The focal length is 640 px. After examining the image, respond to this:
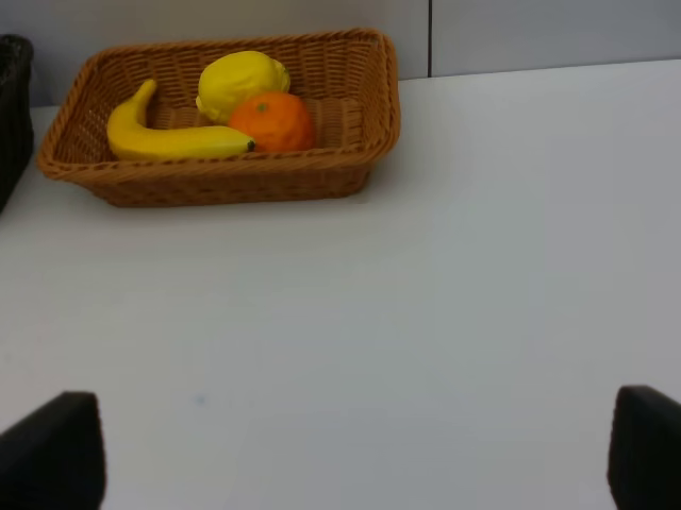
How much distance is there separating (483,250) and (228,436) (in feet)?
0.78

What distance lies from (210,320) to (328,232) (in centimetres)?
12.3

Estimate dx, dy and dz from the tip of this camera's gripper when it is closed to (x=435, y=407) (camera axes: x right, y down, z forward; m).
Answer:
(0.057, 0.066, 0.296)

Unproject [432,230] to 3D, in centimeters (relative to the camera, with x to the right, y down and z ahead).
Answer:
(7.6, -2.3, 52.5)

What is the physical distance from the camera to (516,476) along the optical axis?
0.38 m

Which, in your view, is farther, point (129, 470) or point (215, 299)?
point (215, 299)

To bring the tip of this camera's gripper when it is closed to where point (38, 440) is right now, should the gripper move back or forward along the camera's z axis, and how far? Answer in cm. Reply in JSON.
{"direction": "back", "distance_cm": 2.2}

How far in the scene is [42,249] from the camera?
0.56 m

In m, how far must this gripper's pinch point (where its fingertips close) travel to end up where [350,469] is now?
0.29

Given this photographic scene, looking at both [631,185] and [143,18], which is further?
[143,18]

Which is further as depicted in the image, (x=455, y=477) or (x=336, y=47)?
(x=336, y=47)

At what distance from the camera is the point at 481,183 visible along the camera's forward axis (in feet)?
1.83

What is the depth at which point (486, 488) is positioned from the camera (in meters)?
0.38

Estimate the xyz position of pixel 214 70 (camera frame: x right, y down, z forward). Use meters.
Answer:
(-0.112, -0.168, 0.575)

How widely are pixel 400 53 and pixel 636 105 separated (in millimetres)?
231

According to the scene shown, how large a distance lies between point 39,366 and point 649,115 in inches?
22.02

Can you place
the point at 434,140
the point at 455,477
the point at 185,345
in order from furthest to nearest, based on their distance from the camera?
the point at 434,140
the point at 185,345
the point at 455,477

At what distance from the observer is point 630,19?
0.62m

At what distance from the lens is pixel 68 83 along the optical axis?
68.3 cm

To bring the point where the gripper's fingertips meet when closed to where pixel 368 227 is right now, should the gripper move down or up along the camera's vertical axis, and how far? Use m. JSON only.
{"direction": "up", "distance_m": 0.056}

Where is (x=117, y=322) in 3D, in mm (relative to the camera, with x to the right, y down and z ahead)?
(-170, 49, 494)

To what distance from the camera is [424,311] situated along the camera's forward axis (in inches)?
18.47

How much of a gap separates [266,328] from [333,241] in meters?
0.10

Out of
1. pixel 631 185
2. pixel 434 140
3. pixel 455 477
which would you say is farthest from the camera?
pixel 434 140

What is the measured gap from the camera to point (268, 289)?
0.50 meters

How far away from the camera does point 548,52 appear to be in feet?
2.12

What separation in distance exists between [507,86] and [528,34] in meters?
0.05
